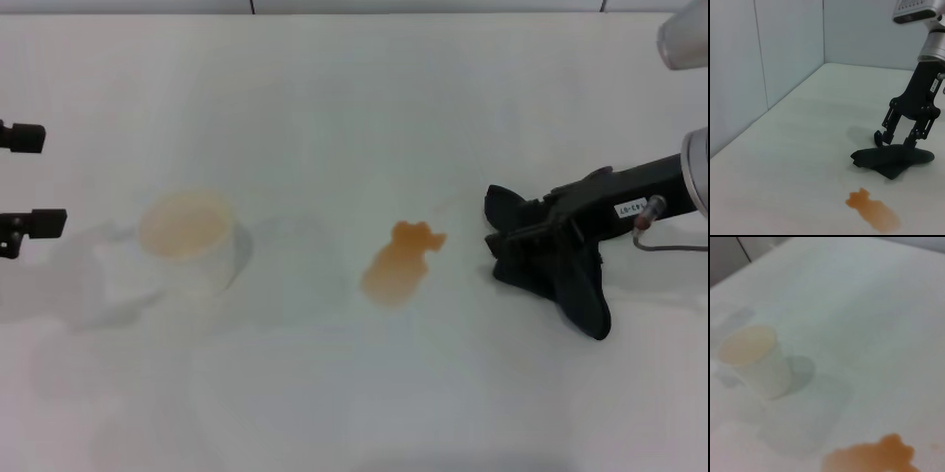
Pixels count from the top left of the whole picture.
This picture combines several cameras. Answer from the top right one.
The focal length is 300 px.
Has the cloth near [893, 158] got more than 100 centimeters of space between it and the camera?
no
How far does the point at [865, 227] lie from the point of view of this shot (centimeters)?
About 44.6 centimeters from the camera.
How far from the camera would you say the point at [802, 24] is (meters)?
The point at [802, 24] sits about 0.859 meters away.
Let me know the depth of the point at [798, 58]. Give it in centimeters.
Maybe 87.9 centimeters.
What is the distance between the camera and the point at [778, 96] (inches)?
It's 31.7 inches away.
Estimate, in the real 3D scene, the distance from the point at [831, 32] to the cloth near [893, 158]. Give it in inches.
That's roughly 23.4 inches.
